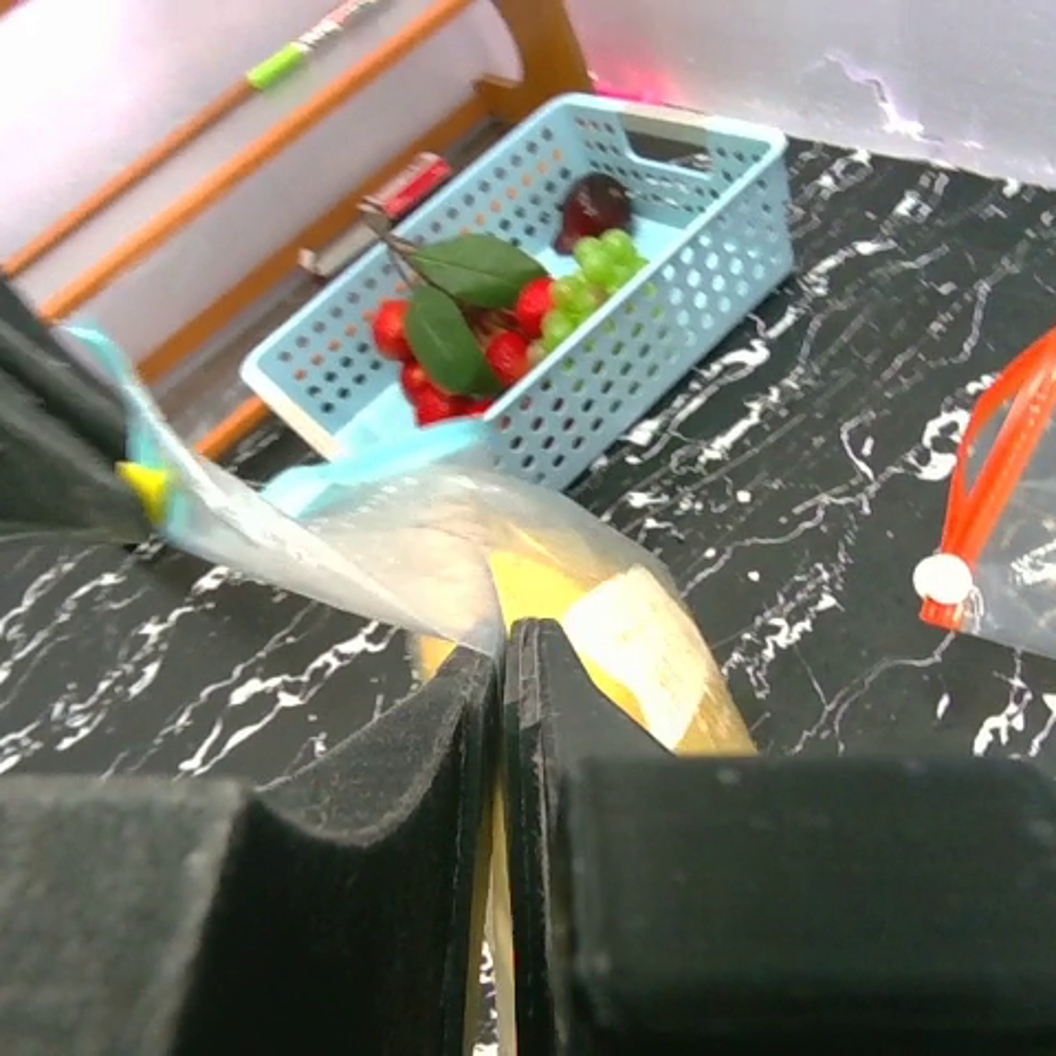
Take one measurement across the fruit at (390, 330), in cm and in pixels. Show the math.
True span ≈ 3.6 cm
Edges: (386, 300), (394, 359)
Span in the image = √((394 - 386)² + (359 - 300)²) = 60 px
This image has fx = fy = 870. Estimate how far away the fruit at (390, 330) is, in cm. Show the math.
Distance = focal length × true span / span in the image = 870 × 3.6 / 60 = 52.2 cm
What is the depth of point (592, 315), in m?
0.43
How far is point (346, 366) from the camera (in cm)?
58.2
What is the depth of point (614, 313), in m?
0.44
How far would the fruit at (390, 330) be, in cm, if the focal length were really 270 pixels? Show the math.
Distance = focal length × true span / span in the image = 270 × 3.6 / 60 = 16.2 cm
